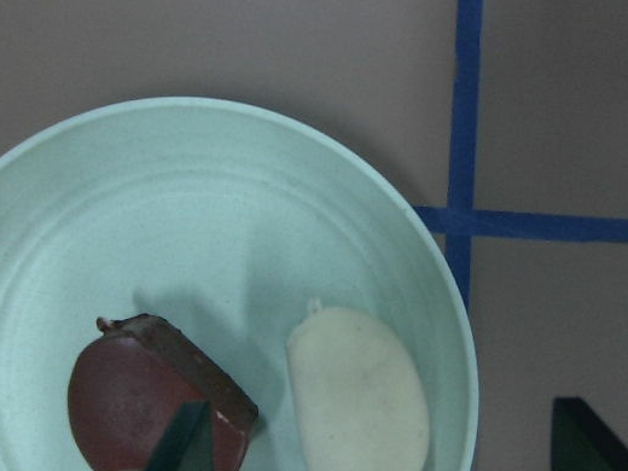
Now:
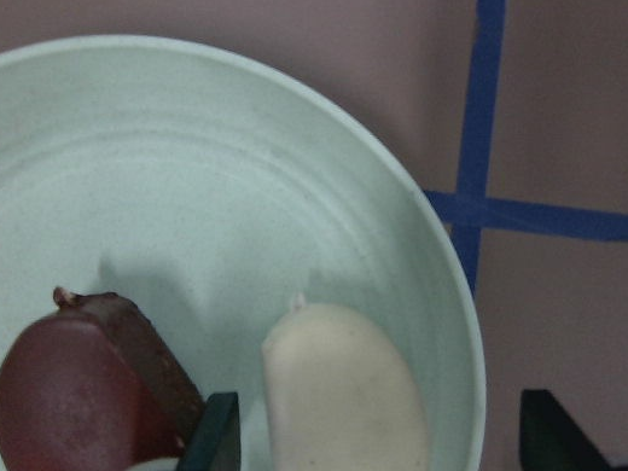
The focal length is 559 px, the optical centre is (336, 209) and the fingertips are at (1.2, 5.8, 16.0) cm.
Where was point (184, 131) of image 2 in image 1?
[215, 169]
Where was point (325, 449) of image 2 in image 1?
[341, 426]
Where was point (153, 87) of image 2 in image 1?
[189, 136]
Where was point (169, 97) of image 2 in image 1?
[202, 142]
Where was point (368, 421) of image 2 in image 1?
[376, 402]
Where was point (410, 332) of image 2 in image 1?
[413, 328]
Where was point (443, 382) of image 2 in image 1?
[443, 368]
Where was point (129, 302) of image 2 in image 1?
[160, 318]
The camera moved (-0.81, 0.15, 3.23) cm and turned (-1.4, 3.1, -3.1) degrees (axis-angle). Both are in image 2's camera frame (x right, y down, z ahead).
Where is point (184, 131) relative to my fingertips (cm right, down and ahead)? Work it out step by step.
In image 1: (215, 169)
Lens distortion: small
With the camera's turn undone = (215, 169) rotated by (1.4, -3.1, 3.1) degrees = (185, 147)
Shift in y = 147 - 131 = 16 px
Pixels from centre = 147 - 209 = -62 px
Depth = (focal length * move down - pixels from centre * move ahead) / shift = (559 * 0.15 - (-62) * 3.23) / 16 = (83.85 - (-200.26)) / 16 = 284.11 / 16 = 17.8 cm
Right of the camera = (x - centre x) * depth / focal length = (184 - 336) * 17.8 / 559 = -4.8 cm
Down from the camera = (y - centre y) * depth / focal length = (131 - 209) * 17.8 / 559 = -2.5 cm
From the fingertips = (right, down, depth) - fingertips = (-4.8, -2.5, 17.8) - (1.2, 5.8, 16.0) = (-6.0, -8.3, 1.8) cm
Would closing now pinch that exact spot? no
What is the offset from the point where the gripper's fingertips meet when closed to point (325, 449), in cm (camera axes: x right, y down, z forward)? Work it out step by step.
In image 1: (341, 426)
Lens distortion: small
With the camera's turn undone = (341, 426) rotated by (1.4, -3.1, 3.1) degrees = (300, 410)
Shift in y = 410 - 449 = -39 px
Pixels from centre = 410 - 209 = 201 px
Depth = (focal length * move down - pixels from centre * move ahead) / shift = (559 * 0.15 - 201 * 3.23) / (-39) = (83.85 - 649.23) / (-39) = -565.38 / (-39) = 14.5 cm
Right of the camera = (x - centre x) * depth / focal length = (325 - 336) * 14.5 / 559 = -0.3 cm
Down from the camera = (y - centre y) * depth / focal length = (449 - 209) * 14.5 / 559 = 6.2 cm
From the fingertips = (right, down, depth) - fingertips = (-0.3, 6.2, 14.5) - (1.2, 5.8, 16.0) = (-1.5, 0.4, -1.5) cm
Would closing now pinch that exact spot? yes
